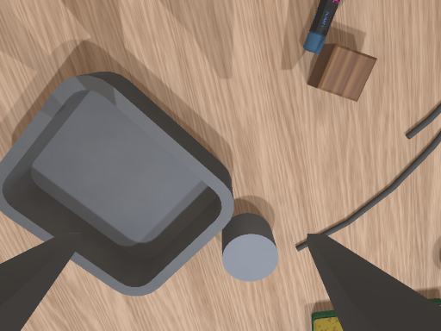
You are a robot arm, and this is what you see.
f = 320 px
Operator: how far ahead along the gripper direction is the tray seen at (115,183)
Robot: 9.5 centimeters
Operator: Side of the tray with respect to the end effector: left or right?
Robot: left
